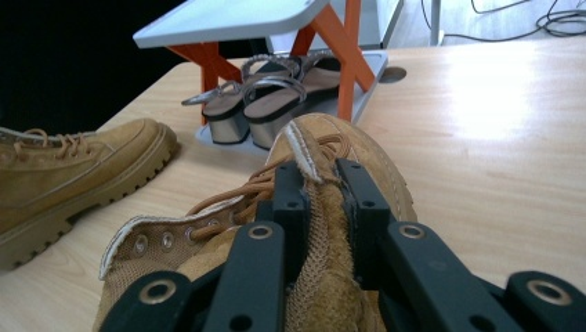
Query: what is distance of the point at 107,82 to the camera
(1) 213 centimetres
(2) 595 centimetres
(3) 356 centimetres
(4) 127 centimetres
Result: (4) 127 centimetres
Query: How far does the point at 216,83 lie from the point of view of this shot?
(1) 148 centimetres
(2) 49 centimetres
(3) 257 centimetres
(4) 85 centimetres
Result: (2) 49 centimetres
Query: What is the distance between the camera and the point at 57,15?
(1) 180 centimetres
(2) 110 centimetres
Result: (2) 110 centimetres
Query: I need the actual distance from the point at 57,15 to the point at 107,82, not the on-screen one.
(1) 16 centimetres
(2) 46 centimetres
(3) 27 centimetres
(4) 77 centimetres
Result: (3) 27 centimetres
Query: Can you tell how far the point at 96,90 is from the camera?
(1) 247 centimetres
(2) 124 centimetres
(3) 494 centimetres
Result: (2) 124 centimetres
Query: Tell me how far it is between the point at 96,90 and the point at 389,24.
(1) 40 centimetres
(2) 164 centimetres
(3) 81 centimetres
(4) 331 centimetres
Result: (2) 164 centimetres
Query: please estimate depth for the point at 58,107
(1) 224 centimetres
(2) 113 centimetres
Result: (2) 113 centimetres
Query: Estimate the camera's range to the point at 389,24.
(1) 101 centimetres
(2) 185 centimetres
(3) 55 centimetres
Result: (2) 185 centimetres
